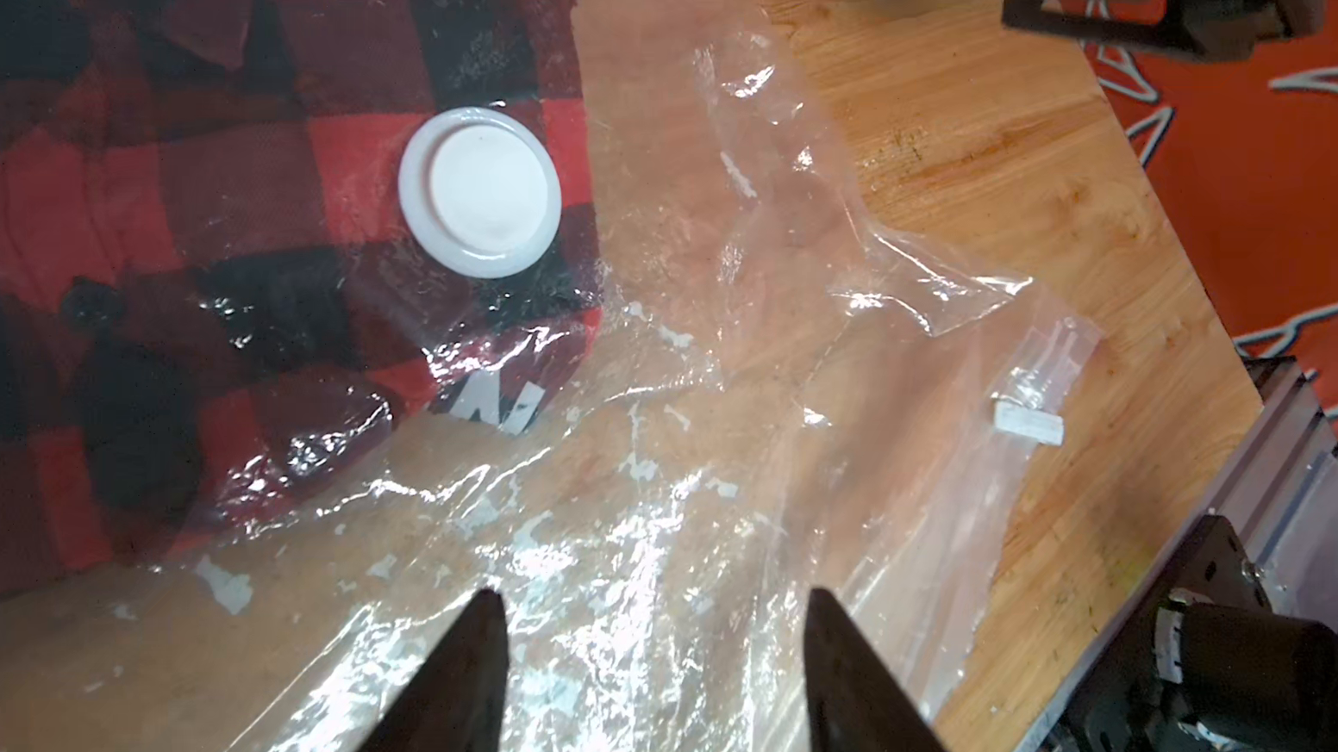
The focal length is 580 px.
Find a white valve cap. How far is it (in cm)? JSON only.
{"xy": [477, 168], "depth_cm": 17.8}
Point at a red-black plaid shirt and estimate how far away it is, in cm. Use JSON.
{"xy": [154, 3], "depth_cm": 15.3}
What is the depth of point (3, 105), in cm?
13.9
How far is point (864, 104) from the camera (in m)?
0.350
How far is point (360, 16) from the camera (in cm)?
17.1
